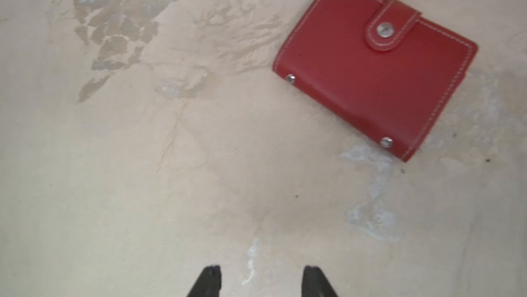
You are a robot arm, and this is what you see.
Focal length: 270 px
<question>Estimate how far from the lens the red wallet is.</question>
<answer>roughly 176 mm</answer>
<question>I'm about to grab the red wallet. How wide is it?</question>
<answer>roughly 105 mm</answer>
